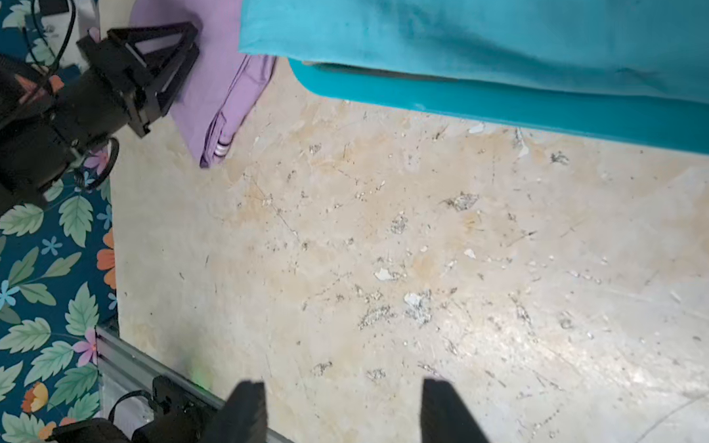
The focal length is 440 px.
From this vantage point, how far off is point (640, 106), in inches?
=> Looks like 6 inches.
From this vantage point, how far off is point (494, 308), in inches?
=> It's roughly 11 inches from the lens.
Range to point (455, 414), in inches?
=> 3 inches or so.
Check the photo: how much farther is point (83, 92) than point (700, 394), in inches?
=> Looks like 5 inches.
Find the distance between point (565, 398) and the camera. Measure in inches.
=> I'd estimate 11 inches.
